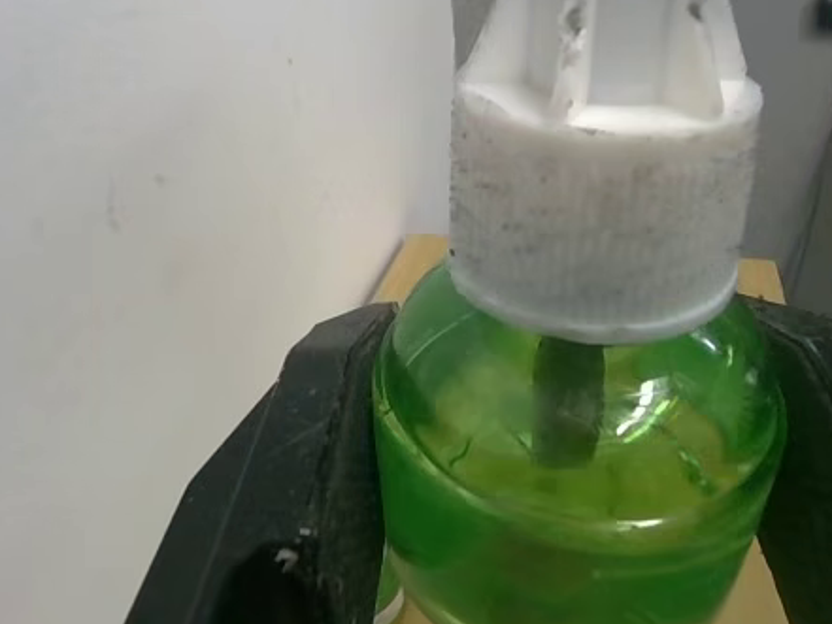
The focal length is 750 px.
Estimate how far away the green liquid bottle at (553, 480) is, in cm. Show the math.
Actual size ≈ 3.7 cm
Endpoints: (380, 460), (762, 504)
Size in the image = √((762 − 380)² + (504 − 460)²) = 385 px
Distance from the camera = focal length × actual size / size in the image = 750 × 3.7 / 385 = 7.2 cm
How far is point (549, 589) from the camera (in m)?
0.069
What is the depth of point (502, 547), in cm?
6.8
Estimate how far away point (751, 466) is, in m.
0.069
